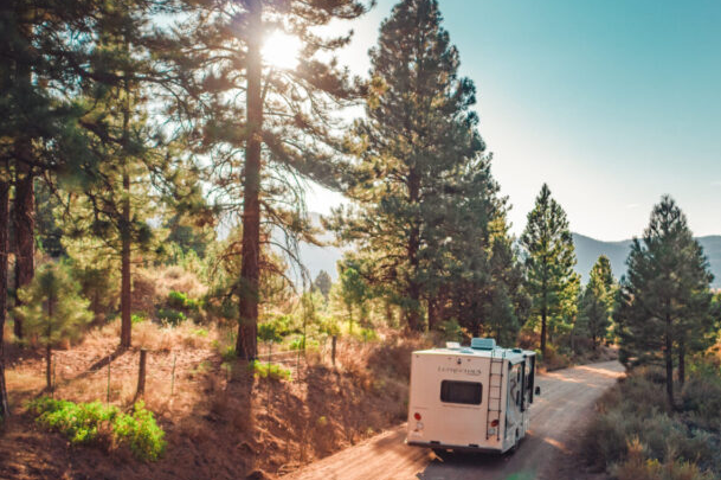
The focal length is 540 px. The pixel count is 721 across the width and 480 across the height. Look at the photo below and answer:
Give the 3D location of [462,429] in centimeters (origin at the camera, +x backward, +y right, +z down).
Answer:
(-1276, 253, 468)

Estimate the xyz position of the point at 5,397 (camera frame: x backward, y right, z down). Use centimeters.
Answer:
(-940, -599, 270)

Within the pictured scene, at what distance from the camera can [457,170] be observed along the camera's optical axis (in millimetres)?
28411

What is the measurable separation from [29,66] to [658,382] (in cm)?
3233

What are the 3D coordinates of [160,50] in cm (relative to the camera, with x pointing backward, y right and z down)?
(-1021, -356, -338)

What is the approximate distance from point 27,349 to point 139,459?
29.5ft

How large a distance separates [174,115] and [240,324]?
265 inches

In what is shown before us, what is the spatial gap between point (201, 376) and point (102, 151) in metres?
7.27

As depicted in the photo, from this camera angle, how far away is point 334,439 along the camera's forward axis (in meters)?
13.9

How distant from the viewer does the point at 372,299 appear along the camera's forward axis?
28.0 m

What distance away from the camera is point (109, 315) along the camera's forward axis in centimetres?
2511

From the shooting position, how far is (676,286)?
24990 mm

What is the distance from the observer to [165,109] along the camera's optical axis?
1064cm

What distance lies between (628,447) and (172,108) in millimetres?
12474

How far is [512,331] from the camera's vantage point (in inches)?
1380

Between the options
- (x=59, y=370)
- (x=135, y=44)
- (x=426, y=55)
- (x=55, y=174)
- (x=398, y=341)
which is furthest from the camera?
(x=426, y=55)

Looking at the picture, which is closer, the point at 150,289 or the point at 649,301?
the point at 649,301

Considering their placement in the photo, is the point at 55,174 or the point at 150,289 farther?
the point at 150,289

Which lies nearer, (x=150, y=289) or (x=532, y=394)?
(x=532, y=394)

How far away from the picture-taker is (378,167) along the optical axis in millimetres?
19039

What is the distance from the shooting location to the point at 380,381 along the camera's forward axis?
749 inches

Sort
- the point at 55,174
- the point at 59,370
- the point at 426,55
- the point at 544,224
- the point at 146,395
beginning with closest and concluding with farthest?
1. the point at 55,174
2. the point at 146,395
3. the point at 59,370
4. the point at 426,55
5. the point at 544,224

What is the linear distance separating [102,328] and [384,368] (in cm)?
1109
